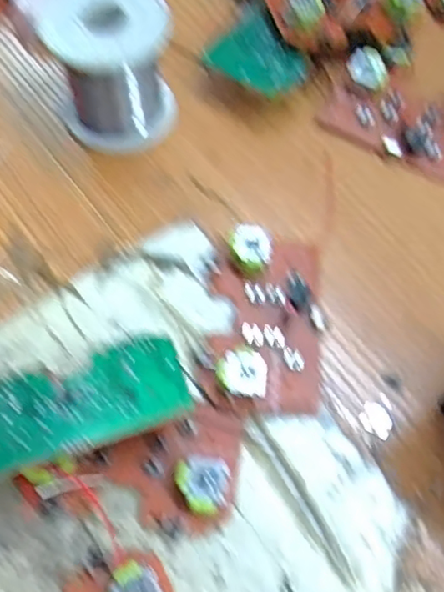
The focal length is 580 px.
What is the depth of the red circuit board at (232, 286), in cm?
27.1
